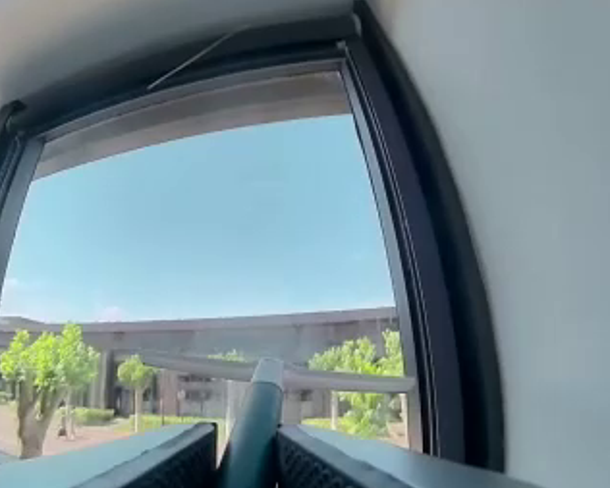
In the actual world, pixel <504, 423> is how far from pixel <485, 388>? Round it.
~4 cm
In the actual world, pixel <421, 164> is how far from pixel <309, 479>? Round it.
~38 cm
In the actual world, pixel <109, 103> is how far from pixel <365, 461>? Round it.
~70 cm
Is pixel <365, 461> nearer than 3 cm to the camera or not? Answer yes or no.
no
